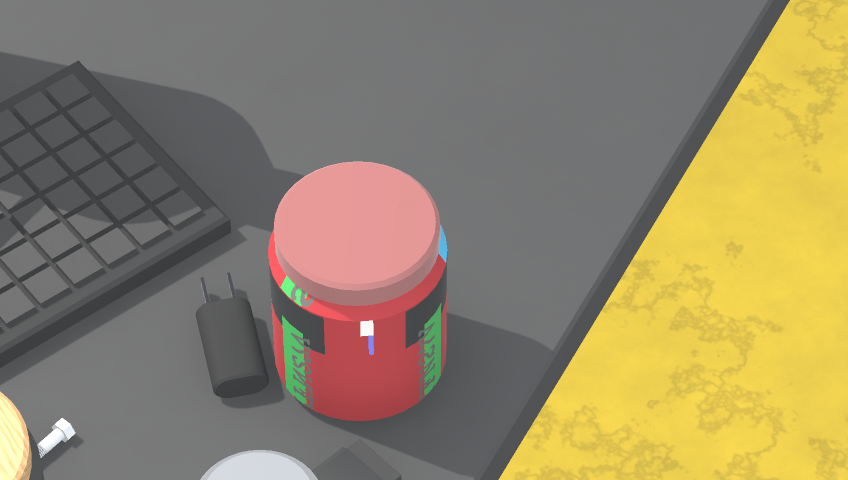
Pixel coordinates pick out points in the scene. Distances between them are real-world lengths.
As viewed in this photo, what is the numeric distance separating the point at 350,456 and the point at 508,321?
0.111 metres

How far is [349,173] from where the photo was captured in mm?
1373

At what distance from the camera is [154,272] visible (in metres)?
1.459

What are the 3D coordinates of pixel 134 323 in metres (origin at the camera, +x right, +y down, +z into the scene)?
(-0.136, 0.039, 1.447)

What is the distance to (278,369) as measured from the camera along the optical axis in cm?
141.8

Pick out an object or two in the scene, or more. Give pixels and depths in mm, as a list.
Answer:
- jar (358, 291): 1335 mm

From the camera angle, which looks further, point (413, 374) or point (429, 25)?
point (429, 25)

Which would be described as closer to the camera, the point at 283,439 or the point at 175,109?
the point at 283,439

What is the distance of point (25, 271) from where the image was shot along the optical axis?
1.445 metres

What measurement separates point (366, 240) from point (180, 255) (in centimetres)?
14.7

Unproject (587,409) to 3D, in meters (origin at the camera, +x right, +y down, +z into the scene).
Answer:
(0.127, 0.131, 2.382)

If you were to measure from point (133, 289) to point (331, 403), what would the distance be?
0.406 ft

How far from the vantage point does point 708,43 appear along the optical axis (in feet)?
5.117

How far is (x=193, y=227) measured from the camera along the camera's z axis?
4.809 ft

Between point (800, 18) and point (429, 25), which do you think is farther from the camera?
point (800, 18)

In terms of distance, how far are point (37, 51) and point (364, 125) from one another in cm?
17.3

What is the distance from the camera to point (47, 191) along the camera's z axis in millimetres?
1480

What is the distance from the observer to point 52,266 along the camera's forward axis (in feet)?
4.760
